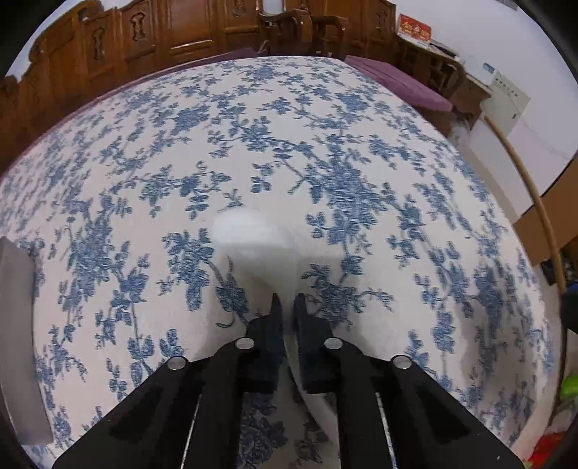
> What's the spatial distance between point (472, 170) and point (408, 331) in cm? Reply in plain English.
About 28.2 cm.
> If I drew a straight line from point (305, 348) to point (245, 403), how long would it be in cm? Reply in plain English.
Estimated: 6.2 cm.
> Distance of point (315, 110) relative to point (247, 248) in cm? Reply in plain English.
Estimated: 20.8 cm.
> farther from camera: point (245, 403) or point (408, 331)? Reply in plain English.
Point (408, 331) is further away.
